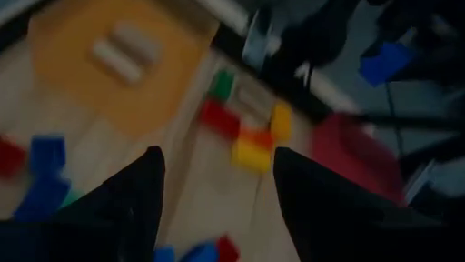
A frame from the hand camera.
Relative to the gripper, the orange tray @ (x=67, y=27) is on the left.
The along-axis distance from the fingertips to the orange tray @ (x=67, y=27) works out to 13in.
